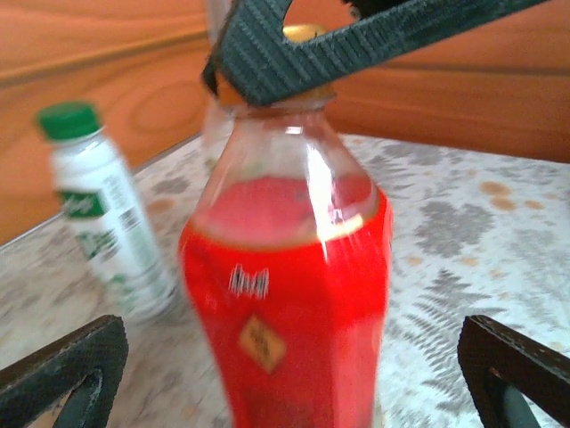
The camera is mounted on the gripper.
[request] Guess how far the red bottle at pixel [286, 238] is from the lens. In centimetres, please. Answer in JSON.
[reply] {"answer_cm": 7.9}
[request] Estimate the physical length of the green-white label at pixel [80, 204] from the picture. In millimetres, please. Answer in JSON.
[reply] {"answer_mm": 32}
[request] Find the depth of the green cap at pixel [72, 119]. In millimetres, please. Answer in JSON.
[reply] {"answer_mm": 236}
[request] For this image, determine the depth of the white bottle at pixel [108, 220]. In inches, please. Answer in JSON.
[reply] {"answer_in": 10.6}
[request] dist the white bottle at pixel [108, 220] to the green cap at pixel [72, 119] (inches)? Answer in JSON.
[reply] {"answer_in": 3.1}
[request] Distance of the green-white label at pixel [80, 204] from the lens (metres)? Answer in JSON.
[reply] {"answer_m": 0.259}
